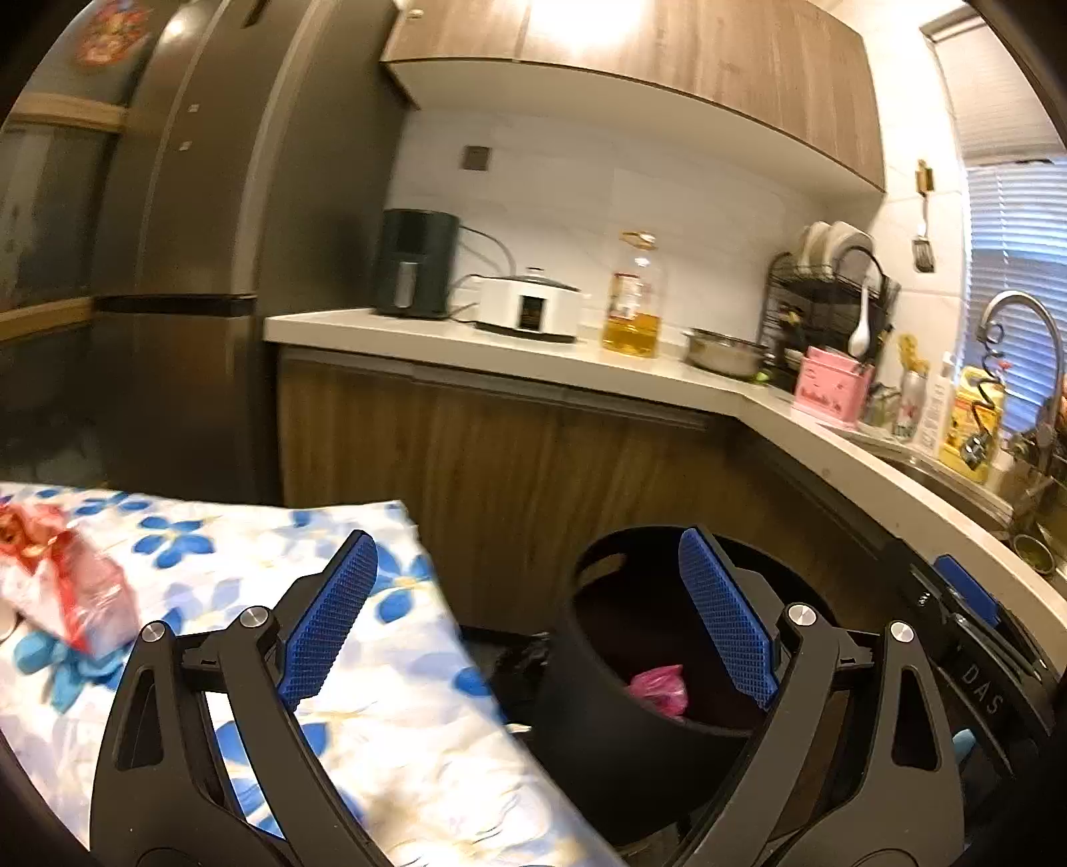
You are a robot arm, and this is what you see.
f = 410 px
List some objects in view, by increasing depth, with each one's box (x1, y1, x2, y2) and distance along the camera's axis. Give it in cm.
black trash bin: [529, 526, 834, 846], 34.5 cm
pink plastic bag: [628, 664, 688, 718], 34.6 cm
pink utensil holder: [794, 347, 873, 425], 63.2 cm
white plate: [820, 221, 874, 283], 76.7 cm
white plate: [794, 221, 831, 268], 90.7 cm
white rice cooker: [472, 268, 582, 342], 92.4 cm
black air fryer: [374, 209, 460, 319], 97.4 cm
cooking oil bottle: [602, 231, 666, 357], 102.4 cm
metal pot: [685, 329, 766, 380], 103.9 cm
black dish rack: [757, 246, 900, 391], 111.5 cm

